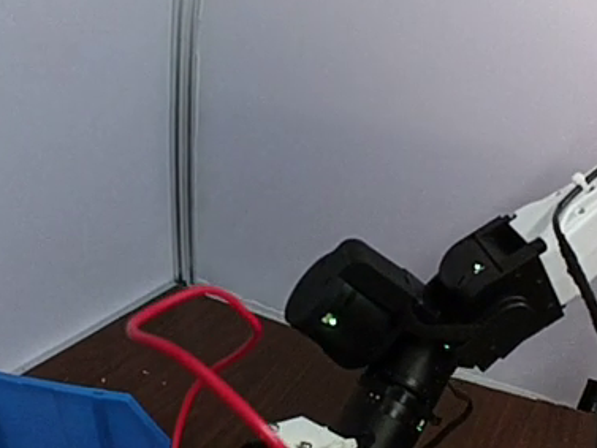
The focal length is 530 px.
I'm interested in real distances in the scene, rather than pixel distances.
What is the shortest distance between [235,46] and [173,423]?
1.808 feet

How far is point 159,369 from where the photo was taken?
68.9 centimetres

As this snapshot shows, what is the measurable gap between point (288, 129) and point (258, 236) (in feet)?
0.623

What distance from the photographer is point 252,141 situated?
2.714 ft

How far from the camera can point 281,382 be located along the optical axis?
68.7 cm

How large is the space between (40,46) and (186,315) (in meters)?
0.458

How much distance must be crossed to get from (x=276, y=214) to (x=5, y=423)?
50.7cm

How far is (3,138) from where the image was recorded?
594 millimetres

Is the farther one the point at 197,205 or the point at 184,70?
the point at 197,205

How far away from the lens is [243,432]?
59.0 centimetres

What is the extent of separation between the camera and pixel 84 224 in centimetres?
74.6

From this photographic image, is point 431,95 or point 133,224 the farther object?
point 133,224

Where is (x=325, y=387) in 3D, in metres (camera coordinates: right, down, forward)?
(0.034, 0.214, 0.678)

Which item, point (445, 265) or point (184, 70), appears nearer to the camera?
point (445, 265)

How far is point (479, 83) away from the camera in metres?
0.636

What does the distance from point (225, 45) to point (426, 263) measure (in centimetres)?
45.3

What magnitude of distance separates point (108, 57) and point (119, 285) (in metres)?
0.362

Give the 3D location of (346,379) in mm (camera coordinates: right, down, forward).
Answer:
(63, 209, 696)

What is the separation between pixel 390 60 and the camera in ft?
2.245

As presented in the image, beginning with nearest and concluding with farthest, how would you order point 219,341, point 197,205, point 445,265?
point 445,265
point 219,341
point 197,205

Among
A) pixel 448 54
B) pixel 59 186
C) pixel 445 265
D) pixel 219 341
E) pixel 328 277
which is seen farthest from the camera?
pixel 219 341

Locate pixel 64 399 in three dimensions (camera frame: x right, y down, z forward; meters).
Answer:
(-0.229, 0.172, 0.470)

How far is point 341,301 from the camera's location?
0.318 m
